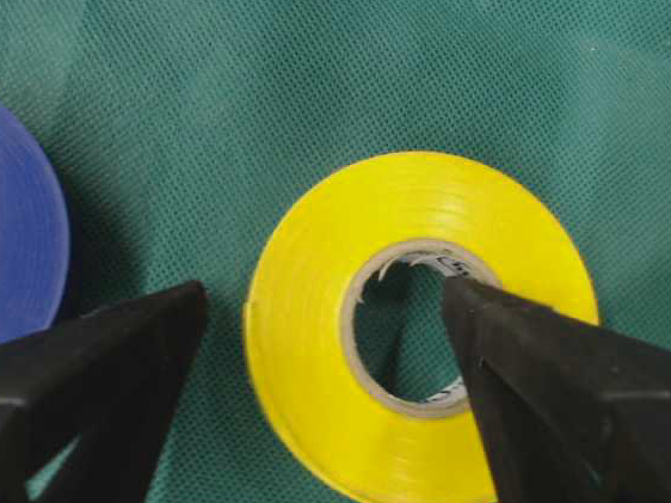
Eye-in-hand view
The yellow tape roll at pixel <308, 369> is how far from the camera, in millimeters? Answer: approximately 149 millimeters
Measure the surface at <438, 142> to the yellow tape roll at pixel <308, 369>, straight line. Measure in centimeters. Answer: approximately 6.3 centimeters
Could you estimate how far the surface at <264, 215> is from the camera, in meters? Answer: approximately 0.170 meters
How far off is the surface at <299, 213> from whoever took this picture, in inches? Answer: approximately 6.0 inches
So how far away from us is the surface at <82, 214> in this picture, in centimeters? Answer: approximately 16.4 centimeters
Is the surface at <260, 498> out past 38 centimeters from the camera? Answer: no
